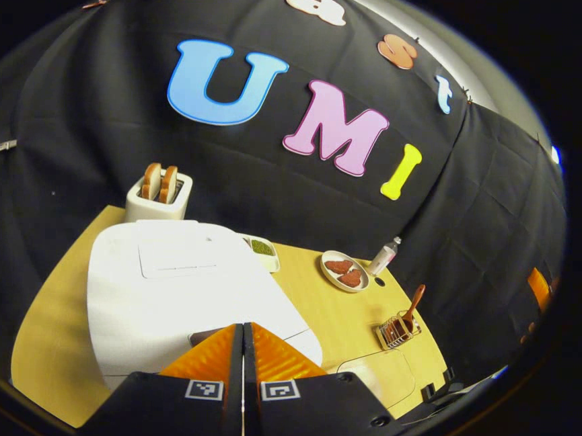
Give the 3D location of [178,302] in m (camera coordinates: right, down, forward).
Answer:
(-0.106, 0.096, 0.174)

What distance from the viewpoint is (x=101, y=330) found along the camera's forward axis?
10.2 centimetres

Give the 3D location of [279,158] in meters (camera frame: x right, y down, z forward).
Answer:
(-0.029, -0.210, 0.643)

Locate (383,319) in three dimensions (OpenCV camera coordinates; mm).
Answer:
(328, 360, 587)

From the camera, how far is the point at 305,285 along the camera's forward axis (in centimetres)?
58.6

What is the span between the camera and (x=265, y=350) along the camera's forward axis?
10.2 centimetres

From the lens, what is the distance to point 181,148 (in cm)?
51.8

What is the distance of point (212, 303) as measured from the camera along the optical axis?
19.4 centimetres

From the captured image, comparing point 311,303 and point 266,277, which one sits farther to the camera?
point 311,303

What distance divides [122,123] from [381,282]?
110.4 centimetres

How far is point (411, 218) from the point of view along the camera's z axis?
108.2 cm

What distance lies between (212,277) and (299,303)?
1.124 ft

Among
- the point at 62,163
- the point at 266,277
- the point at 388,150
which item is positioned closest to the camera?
the point at 266,277

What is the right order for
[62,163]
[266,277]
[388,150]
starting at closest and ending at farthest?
[266,277] → [62,163] → [388,150]

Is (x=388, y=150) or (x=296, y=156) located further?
(x=388, y=150)

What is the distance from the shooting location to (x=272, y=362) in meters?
0.089

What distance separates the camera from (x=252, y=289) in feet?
0.778

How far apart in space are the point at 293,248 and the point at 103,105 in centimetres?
80.5

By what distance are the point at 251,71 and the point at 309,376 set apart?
0.669 metres

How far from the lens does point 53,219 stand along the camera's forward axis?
0.401 meters

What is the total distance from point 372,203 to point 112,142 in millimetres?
987

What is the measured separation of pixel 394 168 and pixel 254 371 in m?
0.950

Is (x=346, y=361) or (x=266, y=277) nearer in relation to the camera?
(x=266, y=277)
